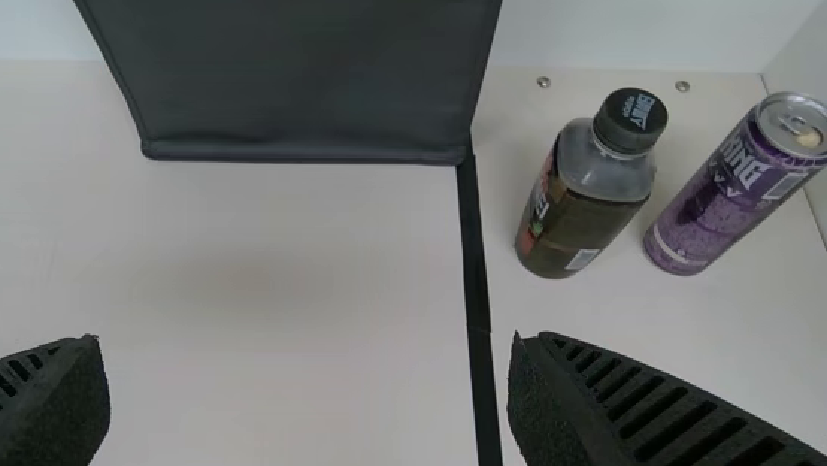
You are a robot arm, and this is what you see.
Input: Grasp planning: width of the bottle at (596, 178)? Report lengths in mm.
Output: My estimate is 70 mm.
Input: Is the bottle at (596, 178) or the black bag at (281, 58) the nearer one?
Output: The bottle is nearer.
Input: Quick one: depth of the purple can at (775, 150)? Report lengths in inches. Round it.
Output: Approximately 14 in.
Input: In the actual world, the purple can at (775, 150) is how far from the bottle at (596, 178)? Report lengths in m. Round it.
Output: Roughly 0.11 m in a straight line.
